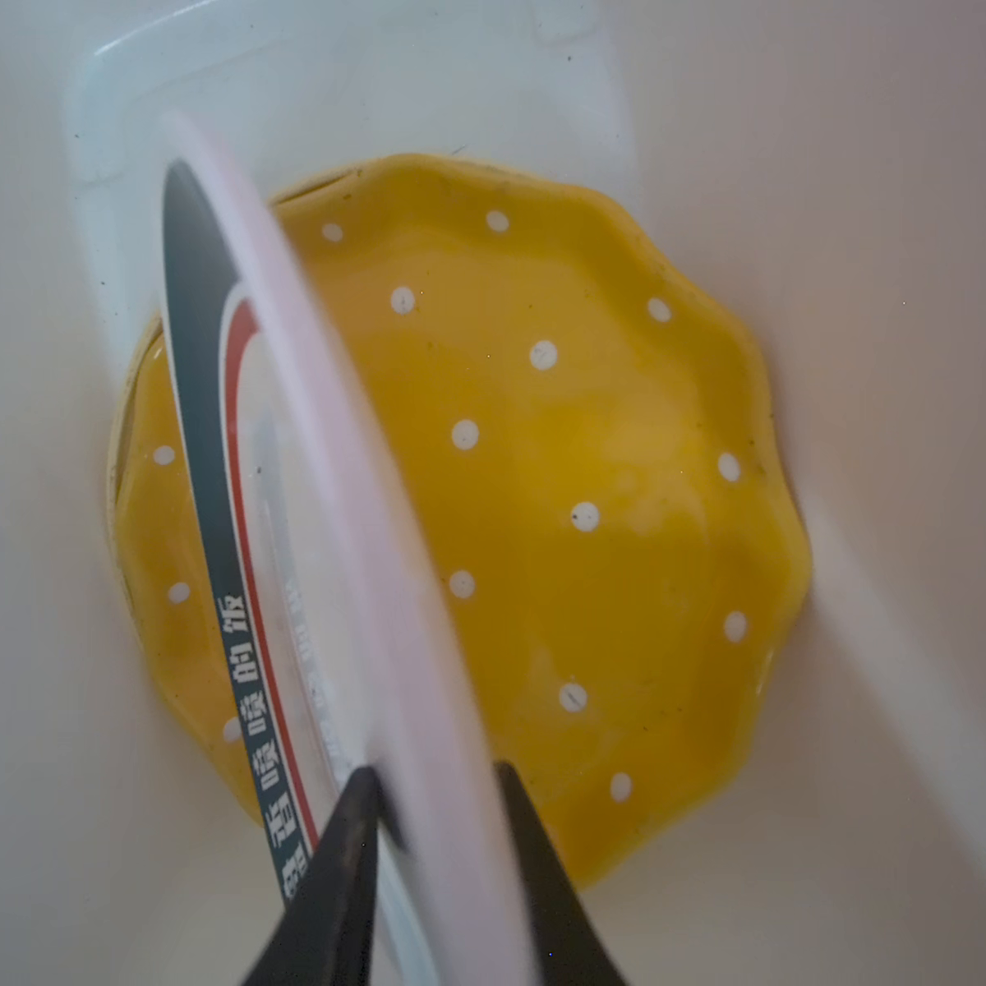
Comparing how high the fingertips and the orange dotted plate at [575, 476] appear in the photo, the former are lower.
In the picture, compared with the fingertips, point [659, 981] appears lower.
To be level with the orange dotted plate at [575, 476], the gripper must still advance 7.9 cm.
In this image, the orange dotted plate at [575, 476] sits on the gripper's right.
